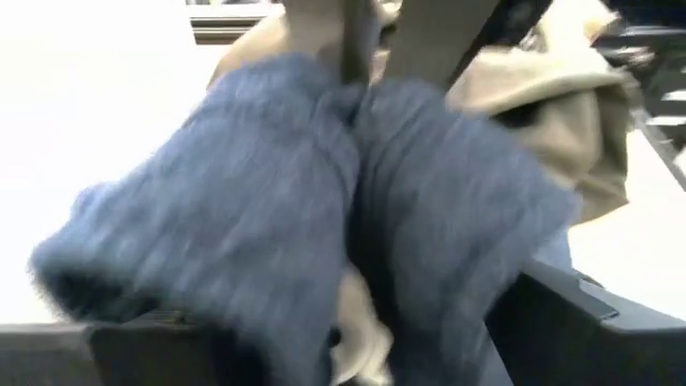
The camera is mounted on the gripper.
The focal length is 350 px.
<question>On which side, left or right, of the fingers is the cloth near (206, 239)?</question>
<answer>left</answer>
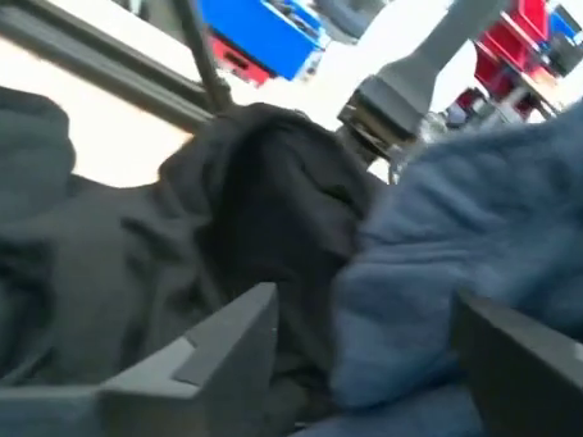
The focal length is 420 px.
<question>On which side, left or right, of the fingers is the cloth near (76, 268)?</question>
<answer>left</answer>
